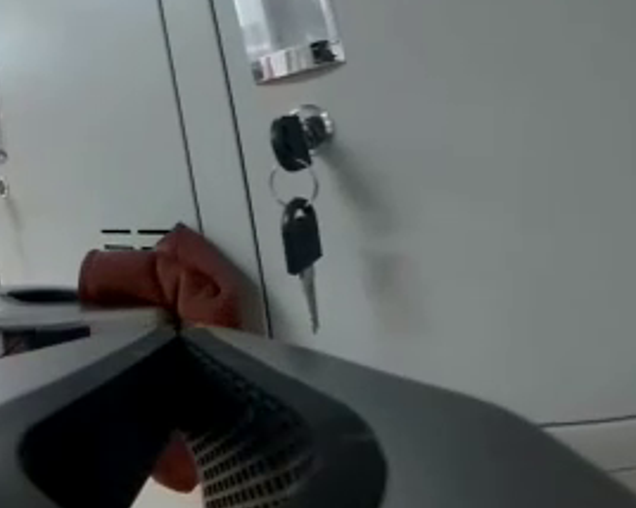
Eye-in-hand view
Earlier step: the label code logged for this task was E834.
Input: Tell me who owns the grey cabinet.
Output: The photo doesn't show who owns the cabinet, so I can't tell.
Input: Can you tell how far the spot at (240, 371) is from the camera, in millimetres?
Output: around 90mm
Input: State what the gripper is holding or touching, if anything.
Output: The gripper doesn't appear to be clearly holding anything, though a reddish-brown, wrinkled object is right by its jaws.
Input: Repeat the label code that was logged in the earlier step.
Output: The label code logged earlier was E834.
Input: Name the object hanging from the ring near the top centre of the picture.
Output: It is a metal key with a black plastic head.
